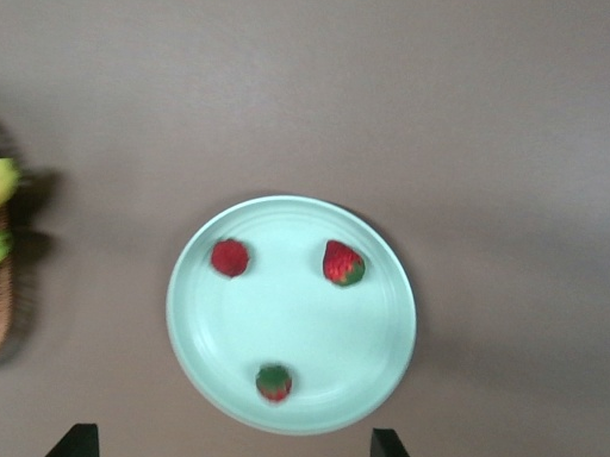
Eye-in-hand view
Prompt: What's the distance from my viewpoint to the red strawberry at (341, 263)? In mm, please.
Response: It's about 342 millimeters away.

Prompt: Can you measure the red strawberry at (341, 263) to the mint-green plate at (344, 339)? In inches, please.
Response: Close to 2.9 inches.

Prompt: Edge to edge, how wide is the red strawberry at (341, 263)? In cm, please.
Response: About 3.1 centimeters across.

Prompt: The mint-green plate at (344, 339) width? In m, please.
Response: Approximately 0.199 meters.

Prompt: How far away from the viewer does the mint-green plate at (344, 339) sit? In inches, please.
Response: 15.1 inches.

